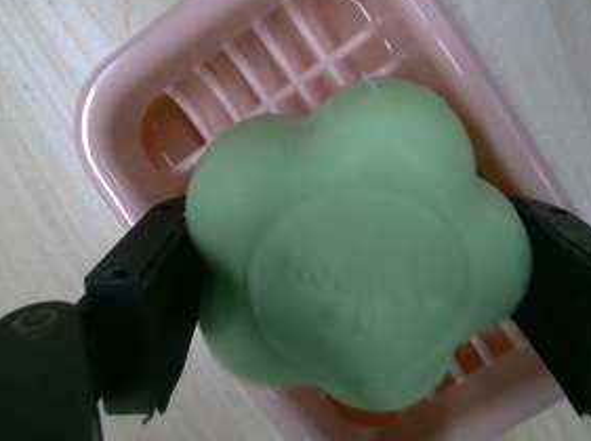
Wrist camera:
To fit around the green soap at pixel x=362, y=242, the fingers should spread 5.5 cm.
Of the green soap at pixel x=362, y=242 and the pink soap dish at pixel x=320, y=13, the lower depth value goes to the green soap.
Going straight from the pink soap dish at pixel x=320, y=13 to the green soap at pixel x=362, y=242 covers 6.5 cm.
